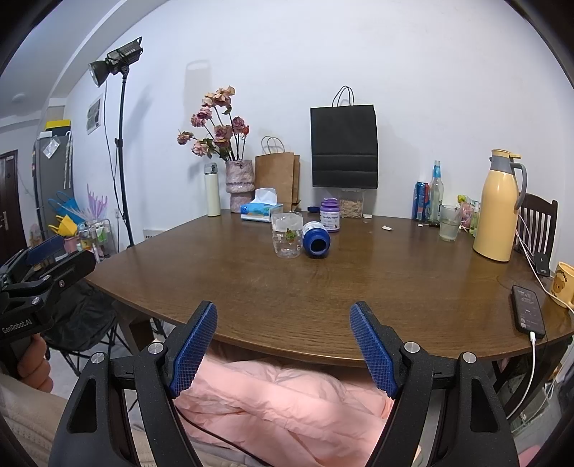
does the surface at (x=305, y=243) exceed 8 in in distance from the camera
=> yes
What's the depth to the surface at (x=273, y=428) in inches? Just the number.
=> 7.4
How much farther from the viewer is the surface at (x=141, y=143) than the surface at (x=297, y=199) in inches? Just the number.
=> 8.5
